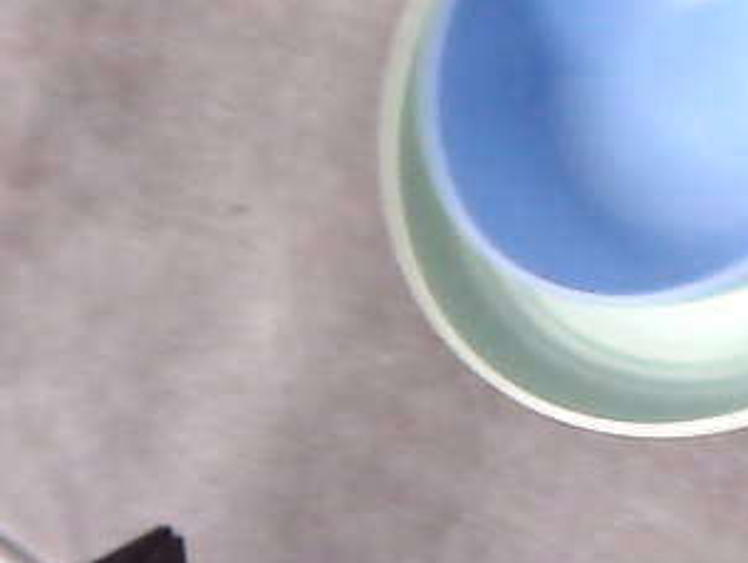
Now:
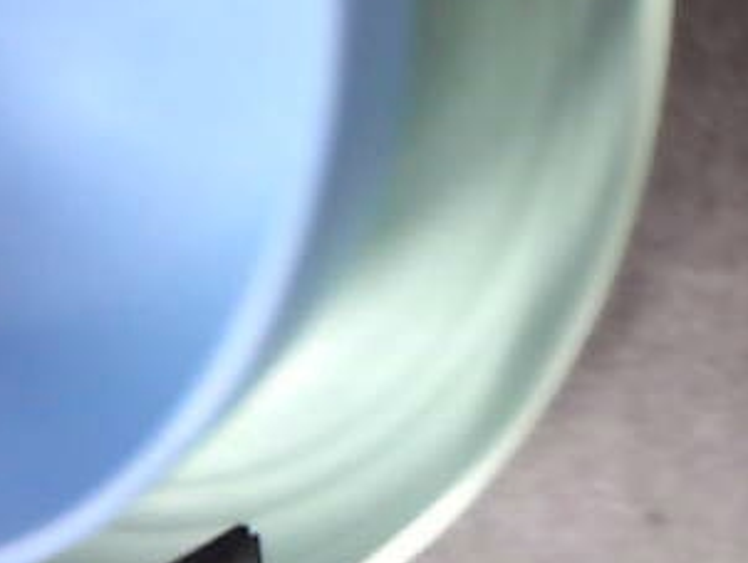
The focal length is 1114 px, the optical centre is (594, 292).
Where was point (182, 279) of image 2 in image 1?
[742, 237]
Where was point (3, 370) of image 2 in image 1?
[649, 266]
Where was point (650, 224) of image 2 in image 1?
out of view
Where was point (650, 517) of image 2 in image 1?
out of view
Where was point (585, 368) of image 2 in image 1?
out of view
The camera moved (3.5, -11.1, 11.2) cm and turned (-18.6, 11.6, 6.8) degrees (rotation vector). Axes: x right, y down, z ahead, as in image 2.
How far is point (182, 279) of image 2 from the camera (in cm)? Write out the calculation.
Match in image 1: (742, 237)
Lens distortion: small
With the camera's turn undone = (742, 237) rotated by (18.6, -11.6, -6.8) degrees = (486, -149)
Parallax in y = -149 − 279 = -428 px
Pixels from centre = -149 − 292 = -441 px
Depth = (focal length × move down − pixels from centre × move ahead) / parallax = (1114 × (-11.1) − (-441) × 11.2) / (-428) = (-12365.4 − (-4939.2)) / (-428) = -7426.2 / (-428) = 17.4 cm
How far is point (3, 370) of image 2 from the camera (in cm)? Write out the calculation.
Match in image 1: (649, 266)
Lens distortion: small
With the camera's turn undone = (649, 266) rotated by (18.6, -11.6, -6.8) degrees = (390, -108)
Parallax in y = -108 − 370 = -478 px
Pixels from centre = -108 − 292 = -400 px
Depth = (focal length × move down − pixels from centre × move ahead) / parallax = (1114 × (-11.1) − (-400) × 11.2) / (-478) = (-12365.4 − (-4480)) / (-478) = -7885.4 / (-478) = 16.5 cm
